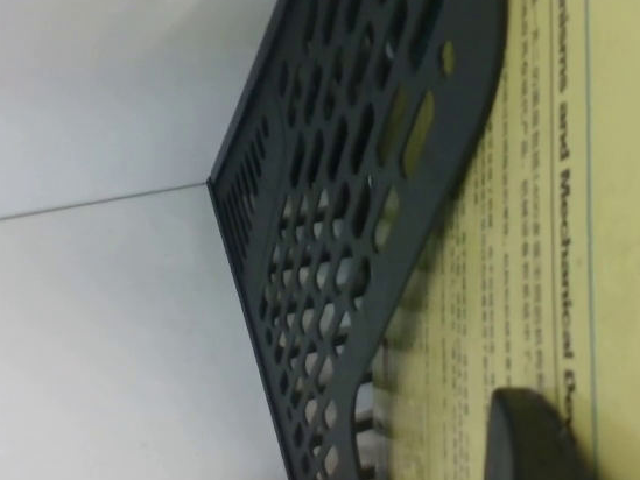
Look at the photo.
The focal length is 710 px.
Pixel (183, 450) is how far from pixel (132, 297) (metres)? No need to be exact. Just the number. 0.09
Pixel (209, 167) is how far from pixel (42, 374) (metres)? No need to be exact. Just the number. 0.15
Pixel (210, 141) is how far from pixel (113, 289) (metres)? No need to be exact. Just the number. 0.10
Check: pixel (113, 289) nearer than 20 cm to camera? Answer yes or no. no
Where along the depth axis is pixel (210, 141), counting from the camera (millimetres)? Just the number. 406
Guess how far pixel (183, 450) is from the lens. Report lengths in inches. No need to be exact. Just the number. 15
